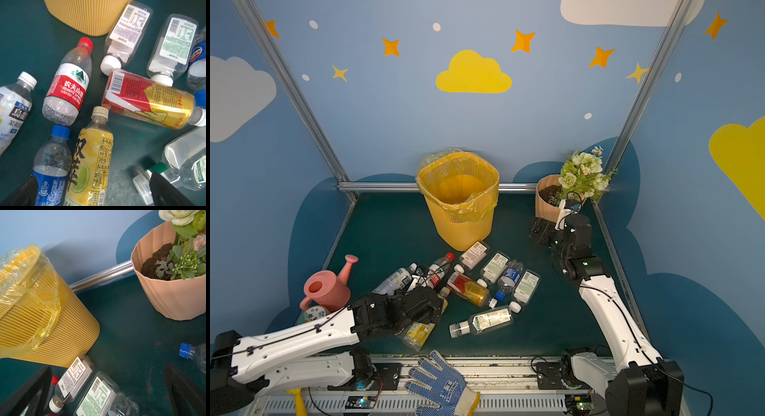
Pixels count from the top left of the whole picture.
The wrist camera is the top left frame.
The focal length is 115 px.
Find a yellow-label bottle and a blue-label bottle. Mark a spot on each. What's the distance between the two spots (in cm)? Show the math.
Yellow-label bottle: at (89, 160), depth ≈ 16.6 cm
Blue-label bottle: at (50, 169), depth ≈ 17.0 cm
Difference in the image plane ≈ 6.0 cm
Depth difference = 17.0 - 16.6 = 0.4 cm
Total distance = √(difference in the image plane² + depth difference²) = √(6.0² + 0.4²) = 6.0 cm
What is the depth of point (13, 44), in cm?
27.9
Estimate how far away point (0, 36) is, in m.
0.283
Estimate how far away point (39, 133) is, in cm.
23.7
